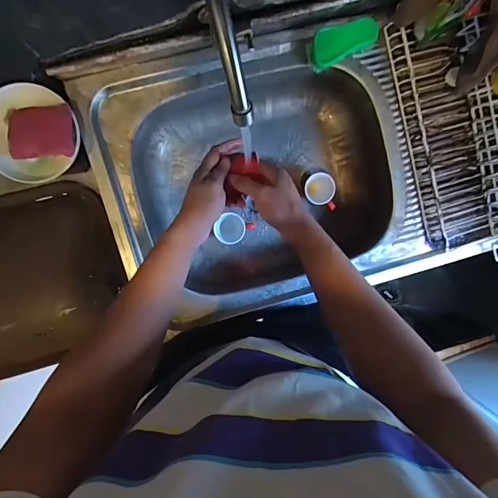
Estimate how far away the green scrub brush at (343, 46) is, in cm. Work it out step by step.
Edge pixels: (308, 57), (378, 23)
True span across the line of sight ≈ 13.3 cm
Apparent span = √((378 - 308)² + (57 - 23)²) = 78 px
Focal length ≈ 360 px
Depth = focal length × true span / apparent span = 360 × 13.3 / 78 = 61.4 cm
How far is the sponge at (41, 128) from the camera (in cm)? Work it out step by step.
Edge pixels: (7, 131), (75, 131)
True span across the line of sight ≈ 10.2 cm
Apparent span = 75 - 7 = 68 px
Depth = focal length × true span / apparent span = 360 × 10.2 / 68 = 54.0 cm
